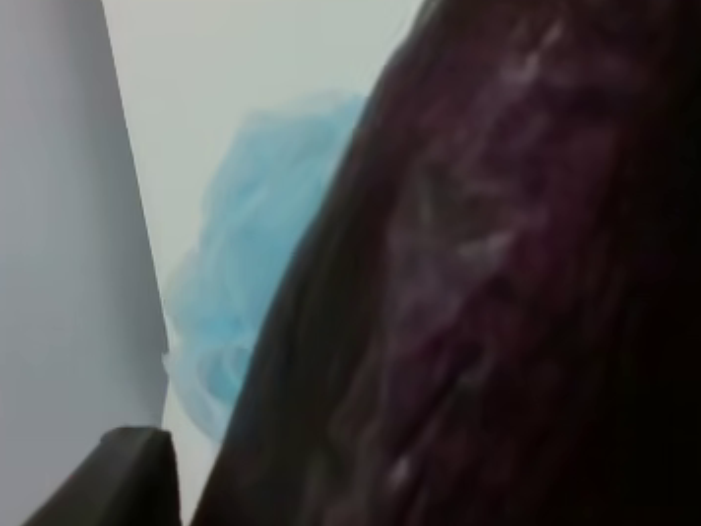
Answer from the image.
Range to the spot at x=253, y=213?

About 14.6 in.

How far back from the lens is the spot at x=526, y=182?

Roughly 3.2 in from the viewpoint.

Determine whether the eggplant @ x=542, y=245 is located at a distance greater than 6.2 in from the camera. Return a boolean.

false

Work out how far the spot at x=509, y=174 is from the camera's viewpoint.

Approximately 3.2 in.

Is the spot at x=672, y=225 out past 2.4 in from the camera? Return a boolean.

true

